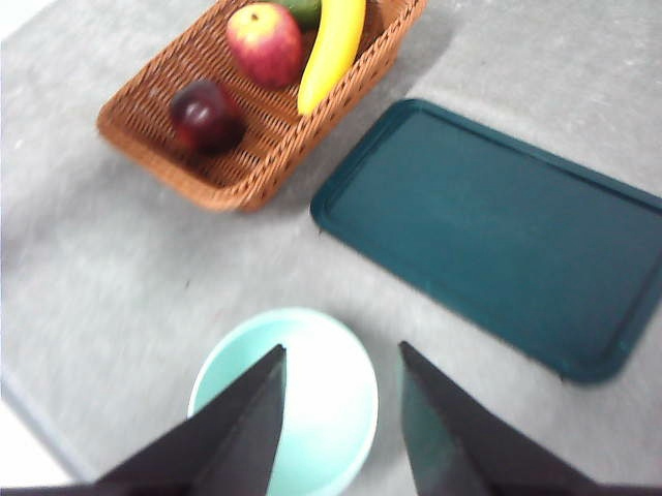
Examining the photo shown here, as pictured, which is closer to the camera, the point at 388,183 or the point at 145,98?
the point at 388,183

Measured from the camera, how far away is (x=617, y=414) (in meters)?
0.30

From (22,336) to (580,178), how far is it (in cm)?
49.0

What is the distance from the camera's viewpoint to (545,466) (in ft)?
0.23

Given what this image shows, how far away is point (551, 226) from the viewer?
0.36 meters

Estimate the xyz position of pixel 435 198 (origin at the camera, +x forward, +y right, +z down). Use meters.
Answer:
(0.395, 0.082, -0.040)

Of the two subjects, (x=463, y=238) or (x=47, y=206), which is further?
(x=47, y=206)

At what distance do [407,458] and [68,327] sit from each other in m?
0.30

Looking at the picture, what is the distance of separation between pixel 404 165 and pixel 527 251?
12.8cm

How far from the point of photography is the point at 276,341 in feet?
1.08

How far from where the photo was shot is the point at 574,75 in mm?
433

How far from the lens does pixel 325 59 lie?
1.373ft

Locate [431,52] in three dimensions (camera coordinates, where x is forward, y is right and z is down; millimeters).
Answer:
(479, 95, -199)

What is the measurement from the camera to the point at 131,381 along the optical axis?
14.57 inches

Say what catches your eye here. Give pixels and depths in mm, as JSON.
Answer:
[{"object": "flat dark teal tray", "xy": [497, 234], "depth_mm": 370}, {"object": "yellow banana", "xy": [333, 48], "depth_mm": 420}, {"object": "red-yellow apple", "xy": [264, 42], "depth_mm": 427}, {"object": "dark maroon plum", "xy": [207, 116], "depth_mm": 409}, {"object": "basket", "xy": [155, 129], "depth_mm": 464}]

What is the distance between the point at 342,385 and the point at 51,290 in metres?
0.28

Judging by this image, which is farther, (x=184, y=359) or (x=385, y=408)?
(x=184, y=359)

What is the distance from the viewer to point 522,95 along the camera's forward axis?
43.3cm
